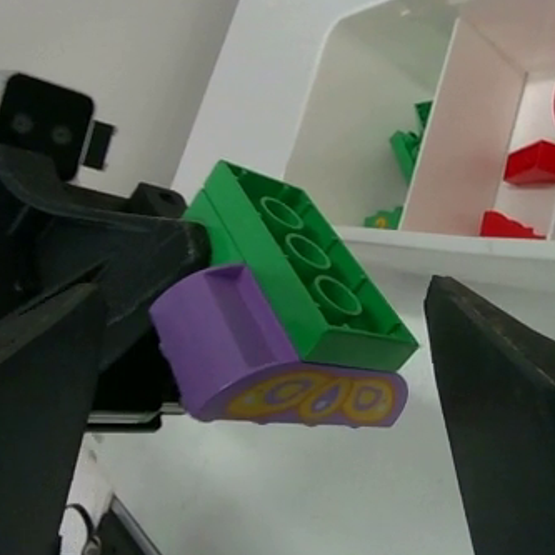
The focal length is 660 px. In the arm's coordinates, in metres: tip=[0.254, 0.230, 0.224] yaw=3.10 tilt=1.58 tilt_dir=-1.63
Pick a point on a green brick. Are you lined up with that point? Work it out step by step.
Green brick: at (264, 224)
Spot straight below the gripper: (265, 293)
Offset right in the picture ~ 0.002 m
Offset up in the picture ~ 0.018 m
Picture right, in the arm's axes = (cos(yaw), sin(yaw)) = (cos(3.10), sin(3.10)) = (-0.999, 0.042)
Picture up, in the arm's axes = (-sin(yaw), cos(yaw)) = (-0.042, -0.999)
Move = offset right * picture right + offset up * picture up = 0.002 * (-0.999, 0.042) + 0.018 * (-0.042, -0.999) = (-0.003, -0.018) m
New position = tip + move = (0.254, 0.230) + (-0.003, -0.018) = (0.251, 0.212) m
Length of the move = sqrt((-0.003)**2 + (-0.018)**2) = 0.018 m
Lined up (within 0.02 m)? 0.018 < 0.02, so yes
